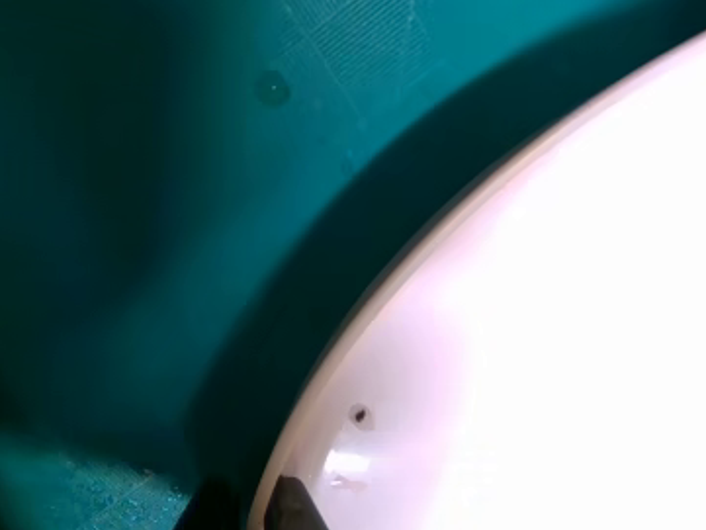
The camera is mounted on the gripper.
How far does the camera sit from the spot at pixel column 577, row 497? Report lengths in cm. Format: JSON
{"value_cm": 11.7}
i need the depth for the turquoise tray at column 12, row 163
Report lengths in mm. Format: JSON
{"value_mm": 73}
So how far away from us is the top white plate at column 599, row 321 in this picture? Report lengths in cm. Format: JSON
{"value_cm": 10.6}
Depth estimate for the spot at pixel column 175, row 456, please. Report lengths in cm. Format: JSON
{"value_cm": 9.1}
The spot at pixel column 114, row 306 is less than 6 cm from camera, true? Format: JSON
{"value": false}
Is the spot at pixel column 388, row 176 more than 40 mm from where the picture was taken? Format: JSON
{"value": true}
